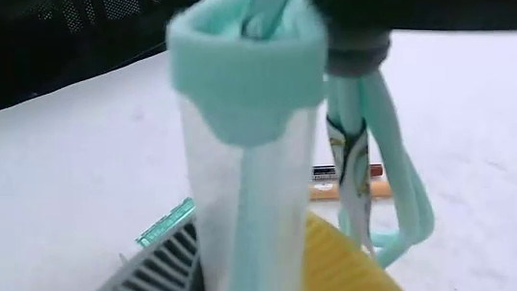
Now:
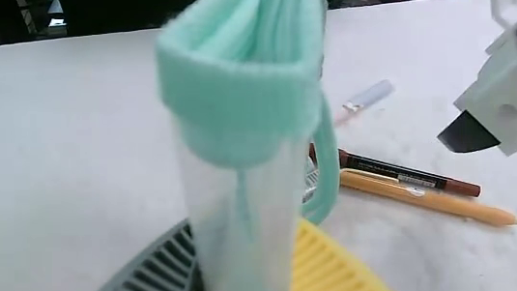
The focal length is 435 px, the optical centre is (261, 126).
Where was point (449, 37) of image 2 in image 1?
hidden
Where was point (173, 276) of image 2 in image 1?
on the gripper
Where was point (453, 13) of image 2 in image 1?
hidden
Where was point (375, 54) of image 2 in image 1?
hidden
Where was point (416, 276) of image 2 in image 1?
hidden
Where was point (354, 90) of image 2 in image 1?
hidden
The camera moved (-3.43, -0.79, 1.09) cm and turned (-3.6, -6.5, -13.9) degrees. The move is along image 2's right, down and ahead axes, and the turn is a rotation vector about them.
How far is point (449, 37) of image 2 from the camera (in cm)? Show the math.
Same point in image 1: hidden, so can't triangulate
Estimated depth ≈ 50.2 cm
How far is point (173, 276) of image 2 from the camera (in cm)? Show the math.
Same point in image 1: it moves with the camera, so can't triangulate
Estimated depth ≈ 10.2 cm
